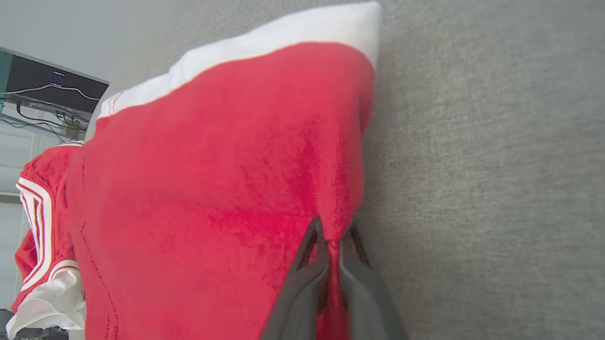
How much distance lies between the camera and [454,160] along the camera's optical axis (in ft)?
0.325

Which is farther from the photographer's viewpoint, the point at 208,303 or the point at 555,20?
the point at 208,303

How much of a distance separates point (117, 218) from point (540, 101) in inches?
6.97

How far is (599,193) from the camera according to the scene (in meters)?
0.072

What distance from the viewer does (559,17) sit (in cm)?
8.6

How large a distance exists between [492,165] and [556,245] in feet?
0.093

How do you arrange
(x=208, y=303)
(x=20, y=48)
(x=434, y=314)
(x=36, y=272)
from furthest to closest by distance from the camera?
(x=20, y=48), (x=36, y=272), (x=208, y=303), (x=434, y=314)

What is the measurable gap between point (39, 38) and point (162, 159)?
94.0 centimetres

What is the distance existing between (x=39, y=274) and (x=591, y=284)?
0.530 metres

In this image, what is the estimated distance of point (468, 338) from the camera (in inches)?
3.45

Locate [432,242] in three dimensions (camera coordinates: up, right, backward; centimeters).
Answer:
(-2.5, 4.4, -10.0)

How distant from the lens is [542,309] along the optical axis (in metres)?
0.076

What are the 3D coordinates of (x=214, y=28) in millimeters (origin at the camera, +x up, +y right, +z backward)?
(120, -75, -262)

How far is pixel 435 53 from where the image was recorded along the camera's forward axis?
112 millimetres

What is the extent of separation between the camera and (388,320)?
0.198 ft

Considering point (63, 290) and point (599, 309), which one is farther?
point (63, 290)

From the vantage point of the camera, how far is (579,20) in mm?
82
